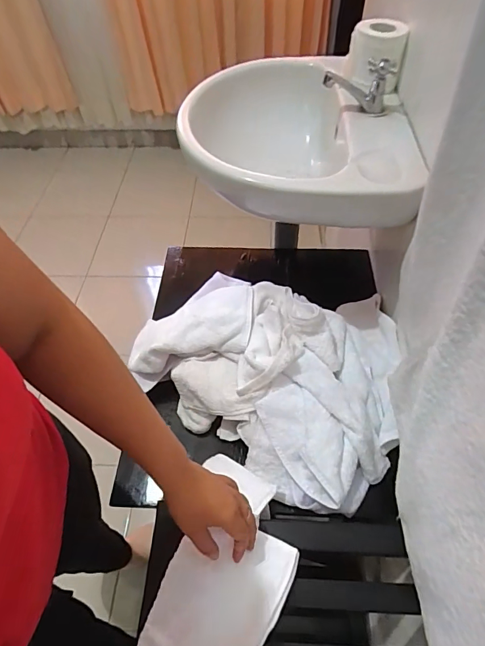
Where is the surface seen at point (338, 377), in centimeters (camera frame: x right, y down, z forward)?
(16.5, 9.5, 69.0)

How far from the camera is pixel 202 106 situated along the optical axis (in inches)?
32.98

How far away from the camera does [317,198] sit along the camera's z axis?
0.61m

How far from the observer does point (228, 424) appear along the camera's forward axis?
0.70 m

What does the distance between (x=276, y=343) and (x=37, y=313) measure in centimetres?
41.7

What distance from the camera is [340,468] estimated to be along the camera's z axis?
0.59m

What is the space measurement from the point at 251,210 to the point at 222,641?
605 millimetres

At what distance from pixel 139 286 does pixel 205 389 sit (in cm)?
168.1

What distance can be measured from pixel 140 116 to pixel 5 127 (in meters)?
0.71

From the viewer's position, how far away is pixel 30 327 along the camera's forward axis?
33.6 centimetres

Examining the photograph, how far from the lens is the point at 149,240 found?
2.02m

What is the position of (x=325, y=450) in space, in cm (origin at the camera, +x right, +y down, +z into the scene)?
(12.5, 19.3, 60.4)

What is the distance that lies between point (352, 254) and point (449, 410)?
24.12 inches

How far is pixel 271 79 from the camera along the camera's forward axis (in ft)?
2.52

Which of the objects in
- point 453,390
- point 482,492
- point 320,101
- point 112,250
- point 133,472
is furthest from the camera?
point 112,250

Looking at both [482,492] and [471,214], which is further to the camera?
[471,214]

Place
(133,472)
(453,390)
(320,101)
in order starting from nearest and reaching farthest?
(453,390) < (133,472) < (320,101)

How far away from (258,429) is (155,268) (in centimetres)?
164.4

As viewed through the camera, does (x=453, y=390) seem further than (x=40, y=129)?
No

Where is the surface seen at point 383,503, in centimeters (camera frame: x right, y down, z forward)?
(21.8, 28.1, 62.0)

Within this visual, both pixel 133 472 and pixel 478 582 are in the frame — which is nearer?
pixel 478 582

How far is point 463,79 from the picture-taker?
0.38 meters

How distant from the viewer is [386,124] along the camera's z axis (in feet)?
2.31
